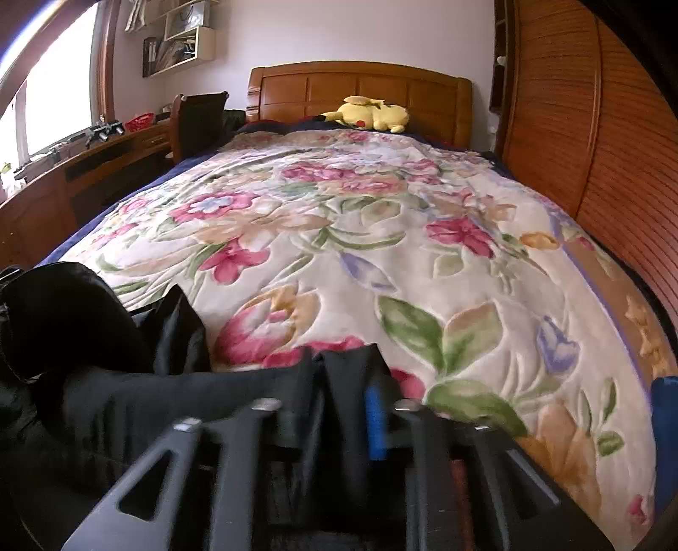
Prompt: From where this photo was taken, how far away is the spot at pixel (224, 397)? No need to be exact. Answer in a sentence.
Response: The range from the camera to the spot at pixel (224, 397) is 152mm.

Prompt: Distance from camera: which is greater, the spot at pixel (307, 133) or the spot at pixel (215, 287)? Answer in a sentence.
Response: Of the spot at pixel (307, 133) and the spot at pixel (215, 287), the one sitting further away is the spot at pixel (307, 133).

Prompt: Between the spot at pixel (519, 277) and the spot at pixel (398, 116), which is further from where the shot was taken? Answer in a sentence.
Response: Comparing the spot at pixel (519, 277) and the spot at pixel (398, 116), the more distant object is the spot at pixel (398, 116).

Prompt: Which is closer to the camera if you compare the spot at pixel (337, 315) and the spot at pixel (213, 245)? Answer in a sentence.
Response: Measured from the camera, the closer of the spot at pixel (337, 315) and the spot at pixel (213, 245) is the spot at pixel (337, 315).

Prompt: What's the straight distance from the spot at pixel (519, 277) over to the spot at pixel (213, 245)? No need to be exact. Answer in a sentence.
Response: A straight line from the spot at pixel (519, 277) to the spot at pixel (213, 245) would be 472mm long.

